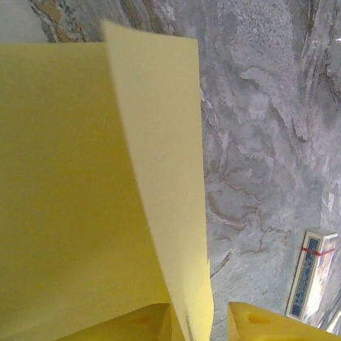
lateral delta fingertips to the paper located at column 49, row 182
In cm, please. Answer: 4.0cm left
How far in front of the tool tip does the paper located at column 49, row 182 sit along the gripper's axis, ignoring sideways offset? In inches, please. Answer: 0.5in
